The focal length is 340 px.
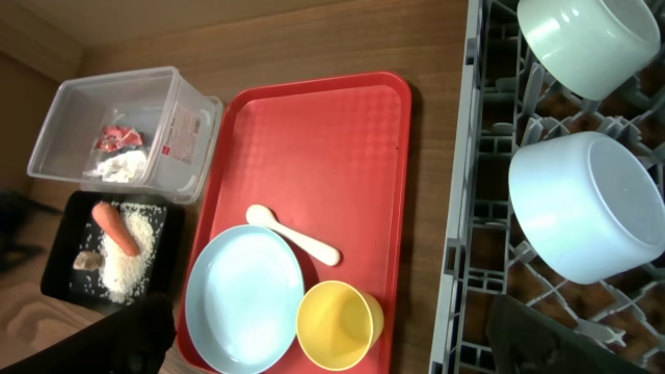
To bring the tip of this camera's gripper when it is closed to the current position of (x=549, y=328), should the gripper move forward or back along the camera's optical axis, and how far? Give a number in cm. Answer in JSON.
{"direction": "back", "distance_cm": 2.4}

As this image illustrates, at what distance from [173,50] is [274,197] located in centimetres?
43.2

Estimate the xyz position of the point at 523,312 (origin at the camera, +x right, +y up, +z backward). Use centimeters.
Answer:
(4.6, -3.0, -8.0)

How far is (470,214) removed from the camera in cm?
32.8

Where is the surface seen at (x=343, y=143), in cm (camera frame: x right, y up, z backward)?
(1.9, 5.7, -45.2)

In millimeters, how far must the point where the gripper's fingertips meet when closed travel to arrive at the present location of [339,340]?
291

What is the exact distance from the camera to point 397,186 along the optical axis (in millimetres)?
399

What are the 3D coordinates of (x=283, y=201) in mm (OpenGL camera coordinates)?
(-63, -20, -466)

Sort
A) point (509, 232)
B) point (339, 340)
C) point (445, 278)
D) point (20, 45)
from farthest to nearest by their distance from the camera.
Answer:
1. point (20, 45)
2. point (339, 340)
3. point (509, 232)
4. point (445, 278)

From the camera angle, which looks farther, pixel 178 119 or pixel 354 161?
pixel 178 119

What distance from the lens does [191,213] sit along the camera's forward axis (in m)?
0.531

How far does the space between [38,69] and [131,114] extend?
1.067ft

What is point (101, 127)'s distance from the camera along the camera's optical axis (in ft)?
2.229

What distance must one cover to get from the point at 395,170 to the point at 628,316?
0.824 ft

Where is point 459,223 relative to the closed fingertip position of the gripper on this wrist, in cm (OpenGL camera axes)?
(10.7, 0.4, -18.1)

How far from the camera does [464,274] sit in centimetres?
33.5

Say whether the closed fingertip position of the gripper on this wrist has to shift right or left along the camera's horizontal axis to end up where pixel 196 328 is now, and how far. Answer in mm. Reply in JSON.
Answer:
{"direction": "left", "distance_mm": 177}

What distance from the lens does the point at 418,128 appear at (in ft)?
1.368

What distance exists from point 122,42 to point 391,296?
0.819 m

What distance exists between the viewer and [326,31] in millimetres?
522

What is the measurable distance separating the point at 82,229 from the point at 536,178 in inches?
28.73

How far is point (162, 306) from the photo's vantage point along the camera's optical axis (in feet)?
0.297

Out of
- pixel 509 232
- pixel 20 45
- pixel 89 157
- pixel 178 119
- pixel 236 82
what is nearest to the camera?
pixel 509 232

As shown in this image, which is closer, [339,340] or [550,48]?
[550,48]

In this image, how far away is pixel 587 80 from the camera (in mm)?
272

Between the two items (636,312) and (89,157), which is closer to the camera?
(636,312)

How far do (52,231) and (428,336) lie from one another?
0.748 meters
